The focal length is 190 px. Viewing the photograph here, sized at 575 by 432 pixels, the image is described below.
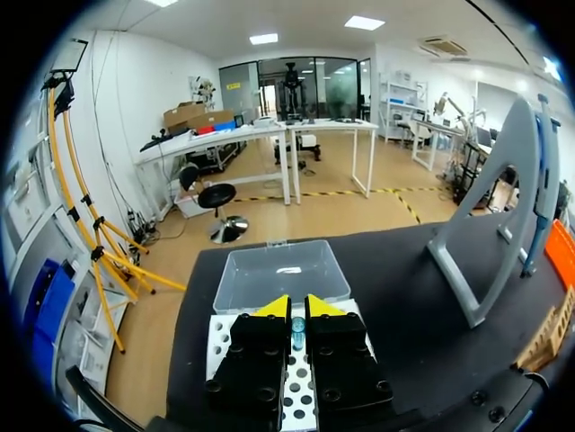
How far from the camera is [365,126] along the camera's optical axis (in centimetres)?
136.2

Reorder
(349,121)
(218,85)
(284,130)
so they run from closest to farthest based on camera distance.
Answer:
1. (284,130)
2. (349,121)
3. (218,85)

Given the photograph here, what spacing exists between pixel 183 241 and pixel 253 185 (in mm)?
1097

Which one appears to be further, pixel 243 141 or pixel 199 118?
pixel 243 141

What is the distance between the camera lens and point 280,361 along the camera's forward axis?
6.3 cm

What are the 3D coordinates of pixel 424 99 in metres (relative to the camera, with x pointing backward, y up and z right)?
(-3.105, 3.072, 3.102)

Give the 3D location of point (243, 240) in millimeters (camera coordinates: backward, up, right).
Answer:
(-1488, -122, -426)

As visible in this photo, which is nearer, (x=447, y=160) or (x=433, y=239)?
(x=433, y=239)

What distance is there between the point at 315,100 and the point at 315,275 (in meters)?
5.67

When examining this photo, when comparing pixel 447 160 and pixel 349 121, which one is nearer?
pixel 349 121

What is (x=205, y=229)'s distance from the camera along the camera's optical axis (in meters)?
1.62

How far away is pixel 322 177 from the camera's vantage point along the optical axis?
90.29 inches

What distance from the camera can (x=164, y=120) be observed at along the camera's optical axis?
1.92m

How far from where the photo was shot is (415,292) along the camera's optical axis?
213 mm

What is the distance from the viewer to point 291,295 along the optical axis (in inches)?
8.79

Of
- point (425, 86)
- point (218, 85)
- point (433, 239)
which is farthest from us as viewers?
point (218, 85)

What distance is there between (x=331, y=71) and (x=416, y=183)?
4274mm

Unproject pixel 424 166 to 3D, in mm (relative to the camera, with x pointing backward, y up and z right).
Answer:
(-2573, 996, 2132)

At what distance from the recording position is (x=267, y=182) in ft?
7.53

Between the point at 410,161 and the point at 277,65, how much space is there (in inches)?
169.67

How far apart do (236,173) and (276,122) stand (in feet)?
4.46

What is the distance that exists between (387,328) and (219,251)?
0.905 feet

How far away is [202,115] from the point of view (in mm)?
2146
